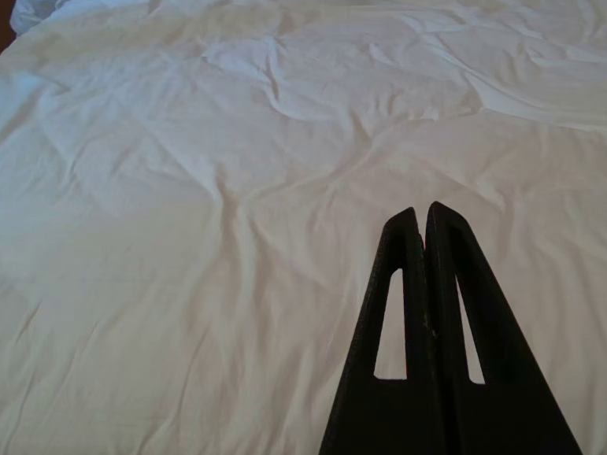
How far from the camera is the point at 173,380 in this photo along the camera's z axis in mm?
434

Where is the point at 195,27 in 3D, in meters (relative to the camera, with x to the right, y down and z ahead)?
(-0.195, -0.371, 0.989)

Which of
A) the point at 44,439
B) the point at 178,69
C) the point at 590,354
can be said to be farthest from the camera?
the point at 178,69

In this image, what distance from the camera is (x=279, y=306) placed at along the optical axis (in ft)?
1.523

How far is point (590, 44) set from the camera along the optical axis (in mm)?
803

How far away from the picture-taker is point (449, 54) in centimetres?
81.9

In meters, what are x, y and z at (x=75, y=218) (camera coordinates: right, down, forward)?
(-0.247, -0.009, 0.597)

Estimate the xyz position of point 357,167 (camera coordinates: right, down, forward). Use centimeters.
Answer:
(6.6, -7.2, 61.4)

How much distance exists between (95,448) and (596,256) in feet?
1.544

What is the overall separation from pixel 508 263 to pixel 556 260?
47mm

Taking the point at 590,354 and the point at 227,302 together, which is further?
the point at 227,302

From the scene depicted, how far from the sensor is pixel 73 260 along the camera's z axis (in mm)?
545

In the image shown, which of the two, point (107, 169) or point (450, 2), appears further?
point (450, 2)

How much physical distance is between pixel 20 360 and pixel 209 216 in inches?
8.53

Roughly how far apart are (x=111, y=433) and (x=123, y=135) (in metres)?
0.422

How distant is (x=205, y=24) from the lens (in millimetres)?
999

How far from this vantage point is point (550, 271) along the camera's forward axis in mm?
451

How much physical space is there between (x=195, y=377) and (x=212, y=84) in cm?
51.2

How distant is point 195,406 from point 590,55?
2.558 ft

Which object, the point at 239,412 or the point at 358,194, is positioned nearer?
the point at 239,412

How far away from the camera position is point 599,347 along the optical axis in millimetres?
389

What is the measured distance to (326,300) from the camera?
0.462m

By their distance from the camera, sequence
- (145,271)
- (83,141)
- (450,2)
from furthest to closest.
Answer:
(450,2) > (83,141) > (145,271)
